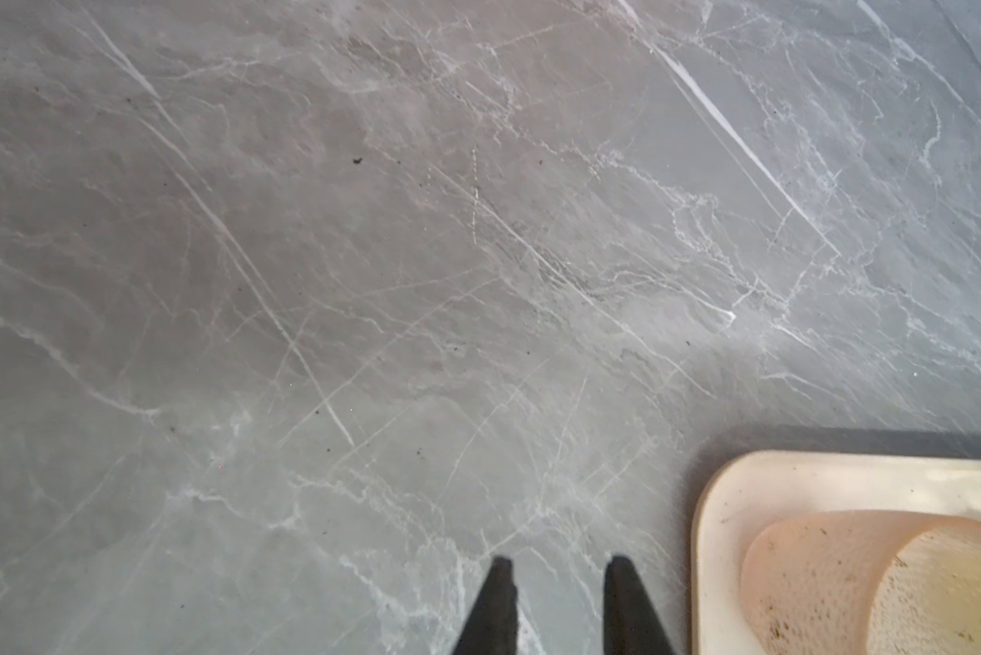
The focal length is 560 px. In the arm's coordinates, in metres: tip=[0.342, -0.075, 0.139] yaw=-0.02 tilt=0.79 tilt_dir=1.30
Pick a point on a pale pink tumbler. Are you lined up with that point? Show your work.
Pale pink tumbler: pixel (900, 637)
Going straight down, the gripper lands at: (477, 515)
Gap right in the picture ≈ 0.156 m
Gap up in the picture ≈ -0.042 m
Picture right, in the arm's axes = (cos(yaw), sin(yaw)) = (cos(-0.02), sin(-0.02)) = (1.000, -0.020)
Picture up, in the arm's axes = (-sin(yaw), cos(yaw)) = (0.020, 1.000)
Move = gap right × picture right + gap up × picture up = 0.156 × (1.000, -0.020) + (-0.042) × (0.020, 1.000) = (0.155, -0.045) m
New position = tip + move = (0.342, -0.075) + (0.155, -0.045) = (0.497, -0.120) m
Distance to move = √(0.155² + (-0.045)²) = 0.161 m
Lined up (within 0.02 m)? 0.161 ≥ 0.02, so no
